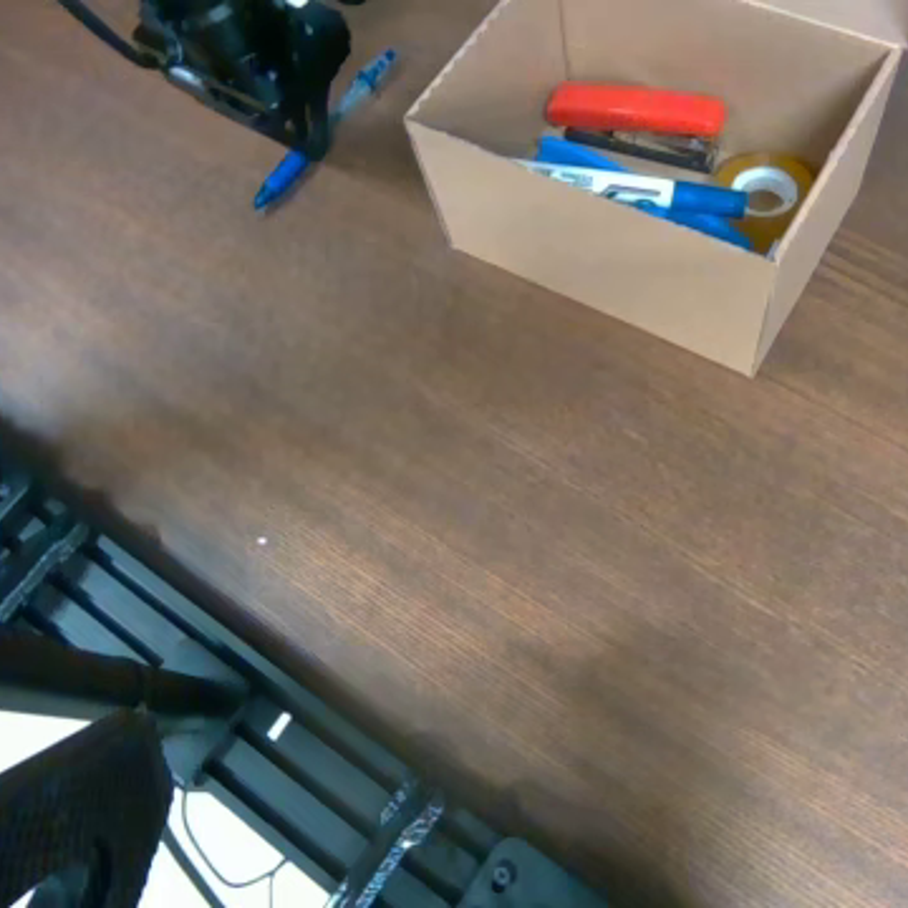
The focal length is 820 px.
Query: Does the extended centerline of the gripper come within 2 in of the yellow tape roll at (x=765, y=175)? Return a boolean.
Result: false
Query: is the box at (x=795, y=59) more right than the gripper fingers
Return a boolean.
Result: true
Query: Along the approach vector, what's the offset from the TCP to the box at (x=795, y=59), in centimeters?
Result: 37.8
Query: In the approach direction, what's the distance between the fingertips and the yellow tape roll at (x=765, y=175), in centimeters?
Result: 40.4
